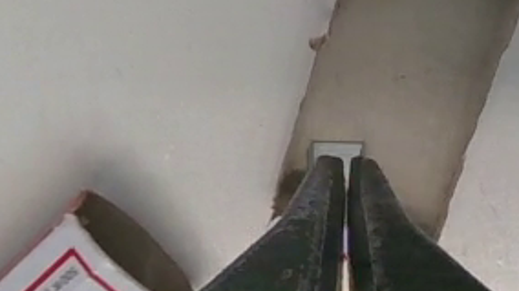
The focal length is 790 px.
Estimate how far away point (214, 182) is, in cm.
19.1
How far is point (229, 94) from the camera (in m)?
0.185
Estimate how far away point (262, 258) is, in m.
0.095
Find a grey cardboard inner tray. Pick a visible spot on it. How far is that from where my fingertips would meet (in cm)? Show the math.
Where the fingertips would meet: pixel (344, 172), depth ~ 14.9 cm
Grey cardboard inner tray: pixel (417, 53), depth ~ 16.9 cm
Forward = object depth - fingertip depth = 16.9 - 14.9 = 2.0 cm
Right of the fingertips ~ 1.5 cm
Down from the fingertips ~ -2.3 cm
Straight-line distance = sqrt(forward**2 + right**2 + down**2) = sqrt(2.0**2 + 1.5**2 + (-2.3)**2) = 3.4 cm
